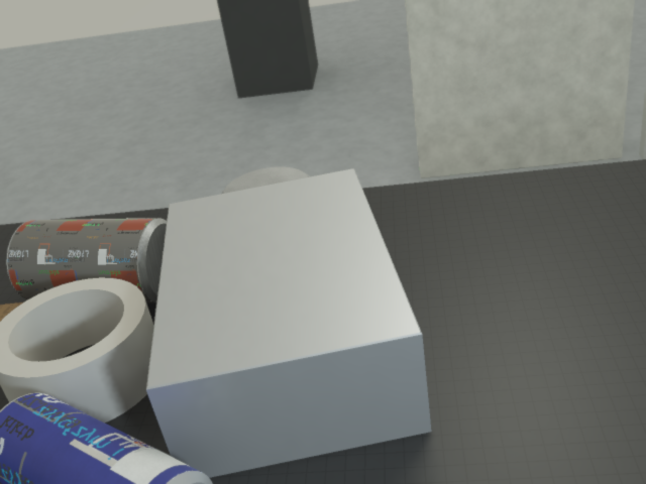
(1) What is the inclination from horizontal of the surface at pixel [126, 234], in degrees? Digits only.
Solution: 19
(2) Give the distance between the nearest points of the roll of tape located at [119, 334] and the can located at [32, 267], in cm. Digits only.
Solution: 1.2
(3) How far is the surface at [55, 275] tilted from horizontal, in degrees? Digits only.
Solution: 78
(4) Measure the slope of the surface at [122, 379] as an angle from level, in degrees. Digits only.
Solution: 90
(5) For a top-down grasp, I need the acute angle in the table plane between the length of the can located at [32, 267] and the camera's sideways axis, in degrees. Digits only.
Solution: 13
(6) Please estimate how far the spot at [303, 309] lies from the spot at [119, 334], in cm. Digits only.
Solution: 12.9
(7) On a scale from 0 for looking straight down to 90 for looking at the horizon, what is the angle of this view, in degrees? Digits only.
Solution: 59
